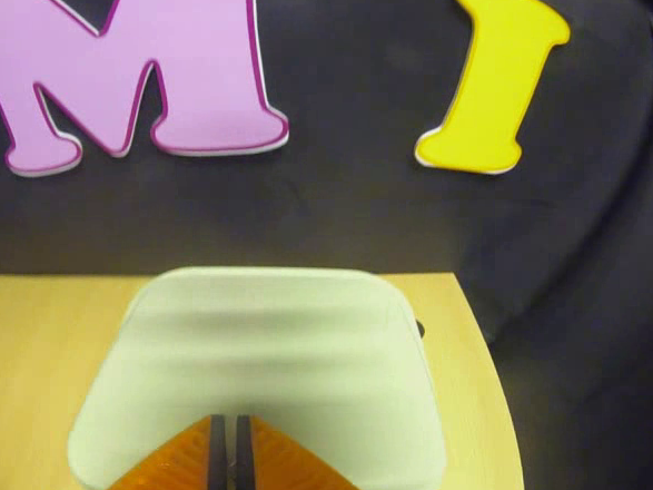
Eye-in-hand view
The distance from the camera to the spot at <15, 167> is 316 mm.
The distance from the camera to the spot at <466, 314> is 616 mm.
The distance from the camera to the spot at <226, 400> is 168 mm.
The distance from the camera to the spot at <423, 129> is 386 mm.
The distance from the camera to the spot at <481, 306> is 723 mm.
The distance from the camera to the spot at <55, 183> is 358 mm.
